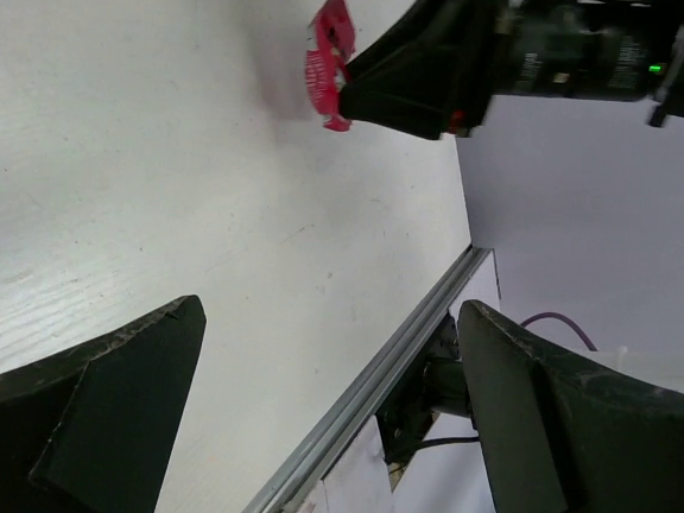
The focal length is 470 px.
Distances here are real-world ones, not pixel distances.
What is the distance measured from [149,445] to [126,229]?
0.549 ft

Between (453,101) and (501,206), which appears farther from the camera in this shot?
(501,206)

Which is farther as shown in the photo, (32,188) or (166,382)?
(32,188)

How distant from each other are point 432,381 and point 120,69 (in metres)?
0.428

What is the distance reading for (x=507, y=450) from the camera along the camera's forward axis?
0.342 feet

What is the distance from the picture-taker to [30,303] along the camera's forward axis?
214 millimetres

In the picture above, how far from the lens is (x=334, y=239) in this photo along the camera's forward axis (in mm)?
408

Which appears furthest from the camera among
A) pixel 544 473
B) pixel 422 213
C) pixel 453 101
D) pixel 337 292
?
pixel 422 213

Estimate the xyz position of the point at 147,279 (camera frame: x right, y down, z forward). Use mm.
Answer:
(-110, 13, 263)

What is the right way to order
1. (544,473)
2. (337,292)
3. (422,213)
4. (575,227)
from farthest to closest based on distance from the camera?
(575,227) → (422,213) → (337,292) → (544,473)

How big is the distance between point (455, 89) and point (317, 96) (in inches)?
3.59

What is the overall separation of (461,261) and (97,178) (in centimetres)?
52.7

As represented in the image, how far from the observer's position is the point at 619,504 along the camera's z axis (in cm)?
6.5

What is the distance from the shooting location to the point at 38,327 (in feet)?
0.712

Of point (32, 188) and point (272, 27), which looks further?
point (272, 27)

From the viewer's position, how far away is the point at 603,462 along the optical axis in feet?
0.213

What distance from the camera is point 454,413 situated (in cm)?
51.7

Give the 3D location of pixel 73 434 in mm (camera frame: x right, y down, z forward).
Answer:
(-48, 32, 82)

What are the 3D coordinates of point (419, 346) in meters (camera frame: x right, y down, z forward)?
(0.089, 0.102, 0.533)

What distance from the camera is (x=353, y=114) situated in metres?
0.320

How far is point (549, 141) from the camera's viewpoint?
2.063 ft

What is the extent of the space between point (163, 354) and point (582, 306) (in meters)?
0.726

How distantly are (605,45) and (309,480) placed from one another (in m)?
0.370
